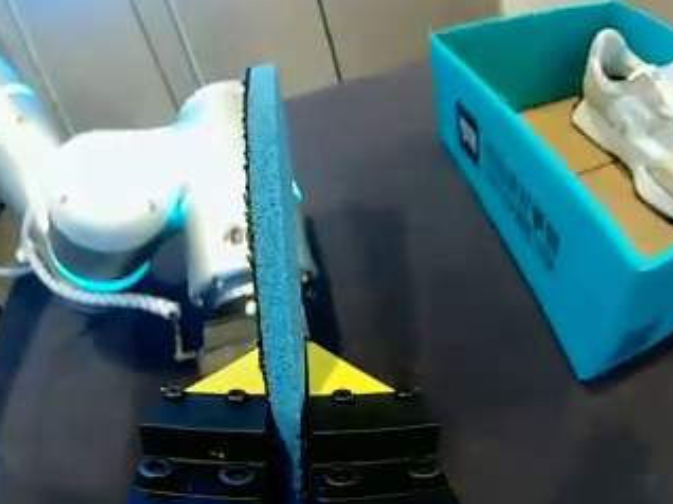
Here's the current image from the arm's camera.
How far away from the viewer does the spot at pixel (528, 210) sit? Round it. Estimated at 35 cm.
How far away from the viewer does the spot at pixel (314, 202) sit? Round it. Estimated at 53 cm.
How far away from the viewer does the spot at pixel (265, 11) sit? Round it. Estimated at 157 cm.
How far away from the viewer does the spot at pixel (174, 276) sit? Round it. Estimated at 49 cm.
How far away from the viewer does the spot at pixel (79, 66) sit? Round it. Estimated at 168 cm.
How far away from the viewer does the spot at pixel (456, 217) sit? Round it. Estimated at 46 cm.
